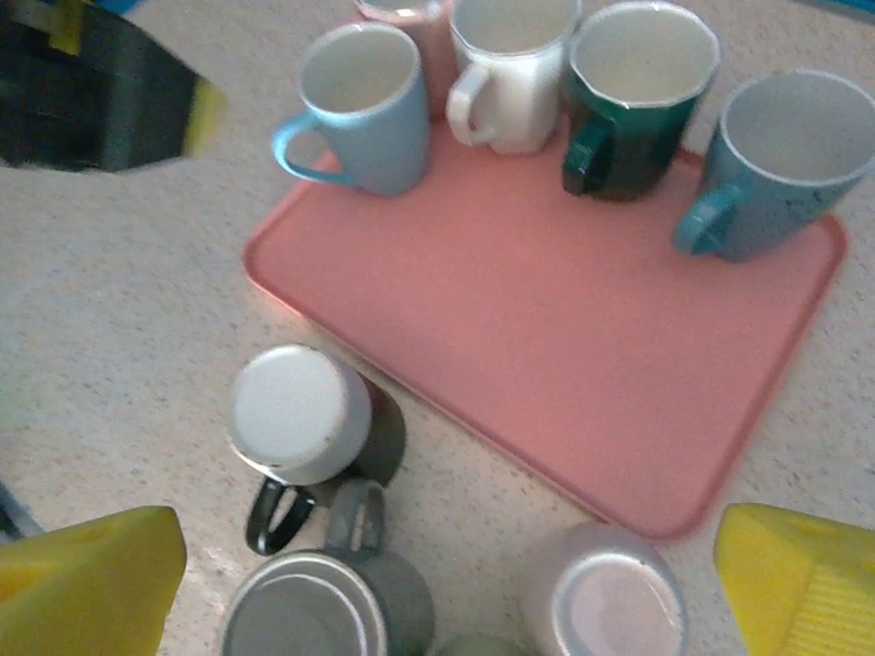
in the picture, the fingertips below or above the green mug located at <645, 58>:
below
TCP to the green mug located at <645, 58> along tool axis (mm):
306
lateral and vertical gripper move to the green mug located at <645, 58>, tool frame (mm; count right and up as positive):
(126, 80)
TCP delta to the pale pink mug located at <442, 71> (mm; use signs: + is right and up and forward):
(-1, 72, 376)
